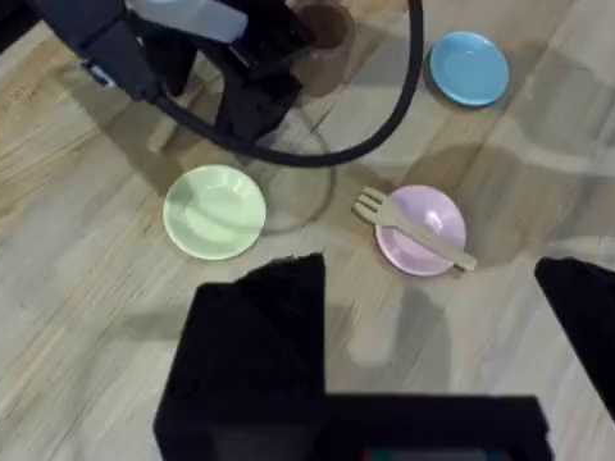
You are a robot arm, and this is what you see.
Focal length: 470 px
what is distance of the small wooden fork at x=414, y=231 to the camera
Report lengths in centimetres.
38.4 cm
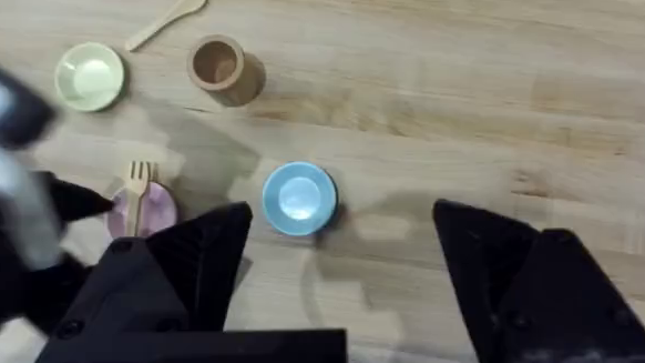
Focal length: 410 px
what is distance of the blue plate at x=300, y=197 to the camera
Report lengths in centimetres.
43.3 cm
